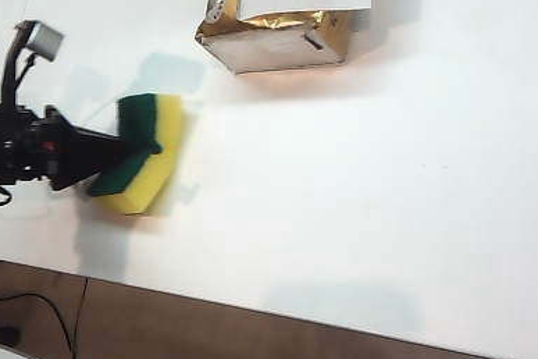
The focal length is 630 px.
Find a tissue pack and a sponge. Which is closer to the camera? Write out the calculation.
Tissue pack: pixel (284, 39), depth ~ 41.9 cm
Sponge: pixel (127, 188), depth ~ 51.9 cm
Compare the depths: 41.9 < 51.9
Answer: tissue pack
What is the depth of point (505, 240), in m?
0.336
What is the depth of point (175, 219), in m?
0.501
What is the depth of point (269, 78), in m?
0.474
